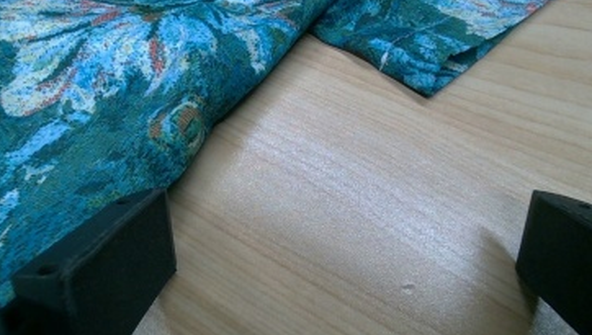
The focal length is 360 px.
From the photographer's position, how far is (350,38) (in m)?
0.132

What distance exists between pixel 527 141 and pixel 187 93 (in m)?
0.105

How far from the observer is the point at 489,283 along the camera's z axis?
0.089m

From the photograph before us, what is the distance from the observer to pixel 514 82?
0.122 metres

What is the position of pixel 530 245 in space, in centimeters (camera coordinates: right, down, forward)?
(5.2, 1.7, 7.5)

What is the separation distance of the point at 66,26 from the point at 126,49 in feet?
0.091

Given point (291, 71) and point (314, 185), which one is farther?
point (291, 71)

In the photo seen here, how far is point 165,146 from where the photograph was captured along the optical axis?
96 mm

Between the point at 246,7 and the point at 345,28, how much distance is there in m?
0.038

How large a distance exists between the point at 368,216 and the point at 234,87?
0.057 meters

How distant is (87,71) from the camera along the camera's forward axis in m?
0.118

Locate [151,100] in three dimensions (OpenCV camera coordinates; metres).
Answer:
(-0.042, -0.019, 0.106)

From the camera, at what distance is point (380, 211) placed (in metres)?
0.100

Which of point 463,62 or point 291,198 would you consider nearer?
point 291,198

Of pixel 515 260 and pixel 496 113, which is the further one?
pixel 496 113

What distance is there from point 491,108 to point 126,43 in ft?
0.405

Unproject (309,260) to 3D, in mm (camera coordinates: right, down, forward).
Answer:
(4, 25, 95)

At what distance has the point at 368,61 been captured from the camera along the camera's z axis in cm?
12.9

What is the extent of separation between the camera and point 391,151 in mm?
110

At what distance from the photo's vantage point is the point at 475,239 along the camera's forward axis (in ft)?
0.313
